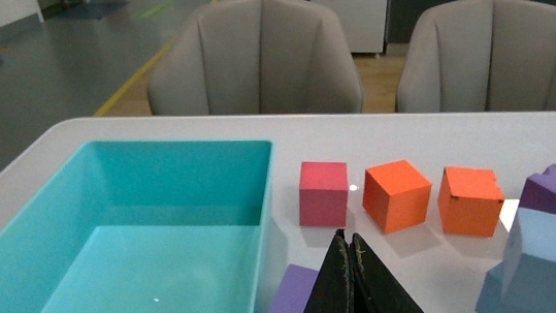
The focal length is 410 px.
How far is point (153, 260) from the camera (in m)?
0.47
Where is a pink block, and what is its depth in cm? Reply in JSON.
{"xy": [323, 183], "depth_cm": 49.4}
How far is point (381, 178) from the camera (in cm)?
49.9
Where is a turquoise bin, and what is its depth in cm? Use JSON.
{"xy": [119, 281], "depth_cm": 44.6}
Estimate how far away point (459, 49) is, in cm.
94.0
